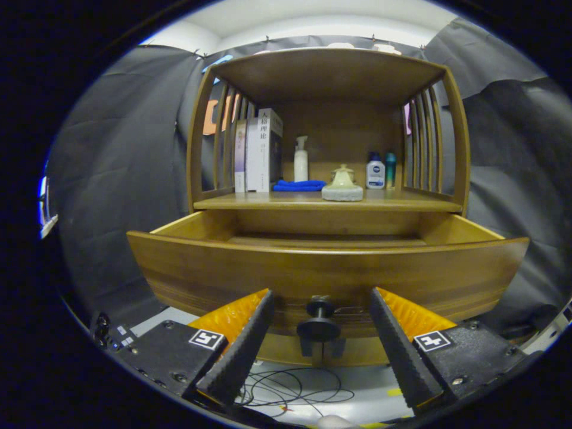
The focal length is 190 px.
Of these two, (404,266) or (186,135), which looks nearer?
(404,266)

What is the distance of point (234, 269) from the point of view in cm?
16.1

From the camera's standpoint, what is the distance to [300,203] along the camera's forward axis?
12.22 inches

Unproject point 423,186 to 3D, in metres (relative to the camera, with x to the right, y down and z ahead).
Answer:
(0.364, -0.092, 0.416)

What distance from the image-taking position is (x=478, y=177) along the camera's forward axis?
1.771 ft

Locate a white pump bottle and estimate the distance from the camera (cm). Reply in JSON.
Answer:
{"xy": [301, 159], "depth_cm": 58.7}

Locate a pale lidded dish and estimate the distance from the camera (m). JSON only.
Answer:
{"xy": [342, 186], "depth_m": 0.311}

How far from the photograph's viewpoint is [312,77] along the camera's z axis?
0.386 meters

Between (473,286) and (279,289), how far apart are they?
20.6 centimetres

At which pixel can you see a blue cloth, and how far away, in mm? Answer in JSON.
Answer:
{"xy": [298, 186], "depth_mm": 508}

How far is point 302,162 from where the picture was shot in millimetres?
589

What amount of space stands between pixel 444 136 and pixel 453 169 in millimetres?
211

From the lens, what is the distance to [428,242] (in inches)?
13.24

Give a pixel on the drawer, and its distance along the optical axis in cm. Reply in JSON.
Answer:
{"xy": [328, 268], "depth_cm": 14.1}

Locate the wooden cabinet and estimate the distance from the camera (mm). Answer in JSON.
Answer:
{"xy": [328, 77], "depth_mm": 378}

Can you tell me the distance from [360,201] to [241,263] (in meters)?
0.236

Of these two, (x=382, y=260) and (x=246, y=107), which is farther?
(x=246, y=107)

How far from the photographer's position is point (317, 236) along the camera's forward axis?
44.6cm

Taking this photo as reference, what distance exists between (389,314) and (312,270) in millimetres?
71

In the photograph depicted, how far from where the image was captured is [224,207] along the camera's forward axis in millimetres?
339

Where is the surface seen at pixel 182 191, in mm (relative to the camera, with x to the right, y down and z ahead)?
(-664, -162, 1075)
